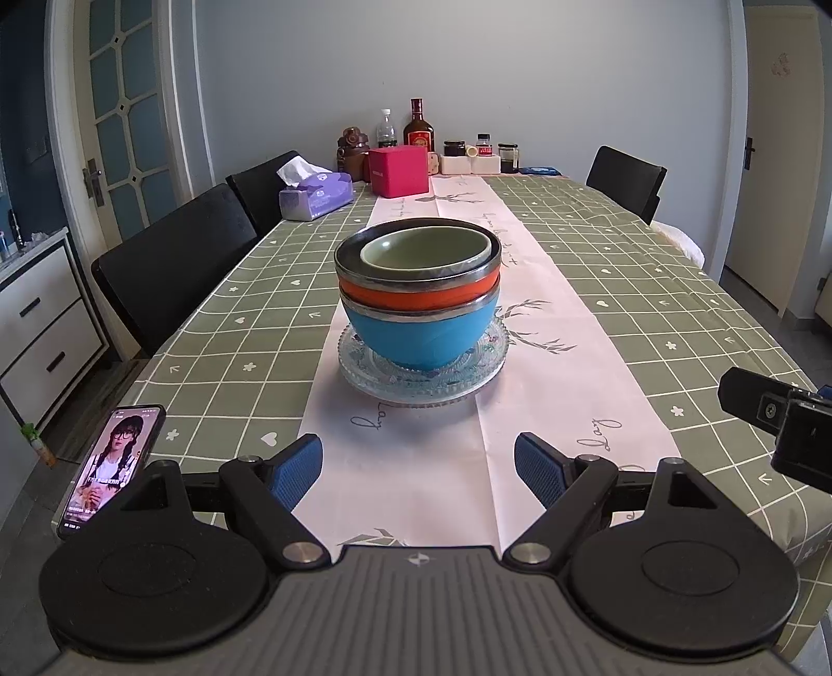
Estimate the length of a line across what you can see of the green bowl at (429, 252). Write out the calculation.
True size ≈ 9.8 cm
Opposite edges: (362, 261), (491, 244)
Size in the image = sqrt((491 - 362)^2 + (261 - 244)^2) = 130 px
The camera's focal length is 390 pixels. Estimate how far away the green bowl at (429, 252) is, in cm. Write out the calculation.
Depth = focal length * true size / size in the image = 390 * 9.8 / 130 = 29.4 cm
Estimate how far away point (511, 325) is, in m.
0.407
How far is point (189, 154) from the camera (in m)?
1.157
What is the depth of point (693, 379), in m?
0.315
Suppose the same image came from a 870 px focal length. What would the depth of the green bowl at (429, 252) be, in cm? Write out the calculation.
Depth = focal length * true size / size in the image = 870 * 9.8 / 130 = 65.6 cm
